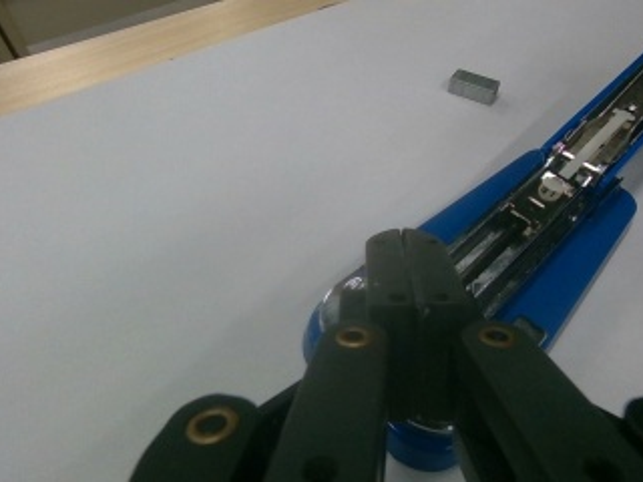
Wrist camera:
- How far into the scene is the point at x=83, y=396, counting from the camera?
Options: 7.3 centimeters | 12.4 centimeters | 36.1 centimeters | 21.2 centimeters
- 12.4 centimeters
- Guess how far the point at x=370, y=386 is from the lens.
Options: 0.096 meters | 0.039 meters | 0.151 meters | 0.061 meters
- 0.061 meters
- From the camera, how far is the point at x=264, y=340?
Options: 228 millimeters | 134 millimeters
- 134 millimeters
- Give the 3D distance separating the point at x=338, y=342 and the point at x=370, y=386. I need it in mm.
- 12 millimeters
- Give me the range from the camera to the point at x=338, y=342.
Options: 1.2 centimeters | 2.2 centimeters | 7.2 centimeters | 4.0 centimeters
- 7.2 centimeters
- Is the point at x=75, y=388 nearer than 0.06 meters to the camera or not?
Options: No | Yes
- No
